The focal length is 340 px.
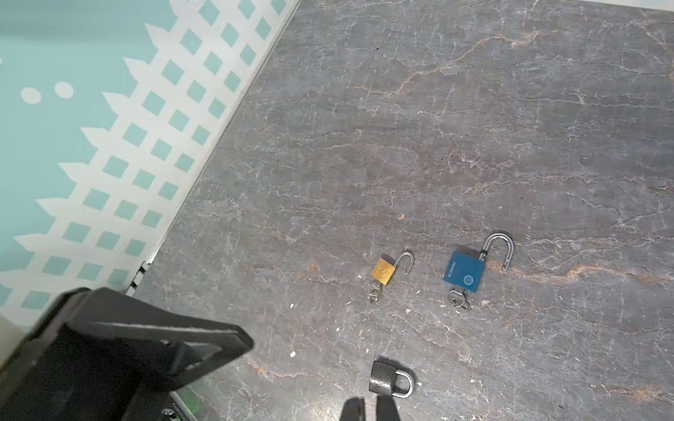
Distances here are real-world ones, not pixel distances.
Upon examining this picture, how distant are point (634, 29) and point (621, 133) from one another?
0.126m

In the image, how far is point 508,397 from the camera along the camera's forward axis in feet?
1.043

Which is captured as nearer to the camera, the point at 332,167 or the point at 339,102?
the point at 332,167

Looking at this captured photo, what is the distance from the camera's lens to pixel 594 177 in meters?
0.342

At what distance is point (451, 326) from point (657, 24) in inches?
15.71

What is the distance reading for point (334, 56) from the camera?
58.6cm

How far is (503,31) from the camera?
450 millimetres

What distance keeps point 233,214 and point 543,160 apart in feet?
1.515

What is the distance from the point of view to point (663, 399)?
0.859 feet

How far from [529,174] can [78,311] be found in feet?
1.347

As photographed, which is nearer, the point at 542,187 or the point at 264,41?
the point at 542,187

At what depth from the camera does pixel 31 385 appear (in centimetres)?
14.5

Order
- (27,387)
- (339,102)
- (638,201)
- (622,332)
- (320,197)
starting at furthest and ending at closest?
(339,102)
(320,197)
(638,201)
(622,332)
(27,387)

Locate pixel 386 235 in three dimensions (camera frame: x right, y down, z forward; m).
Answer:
(0.066, 0.031, 0.438)

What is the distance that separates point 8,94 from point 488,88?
0.634m

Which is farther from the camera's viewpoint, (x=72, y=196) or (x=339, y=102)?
(x=72, y=196)

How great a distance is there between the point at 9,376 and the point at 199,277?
436 mm

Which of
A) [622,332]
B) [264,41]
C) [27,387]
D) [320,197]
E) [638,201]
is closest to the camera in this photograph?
[27,387]

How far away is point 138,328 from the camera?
0.157 m

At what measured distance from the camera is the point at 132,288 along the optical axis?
0.671 meters

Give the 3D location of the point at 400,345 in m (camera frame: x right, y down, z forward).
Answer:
(0.076, 0.149, 0.386)

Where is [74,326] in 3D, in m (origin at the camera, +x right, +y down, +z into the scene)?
(-0.116, 0.049, 0.162)

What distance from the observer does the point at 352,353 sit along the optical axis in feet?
1.346
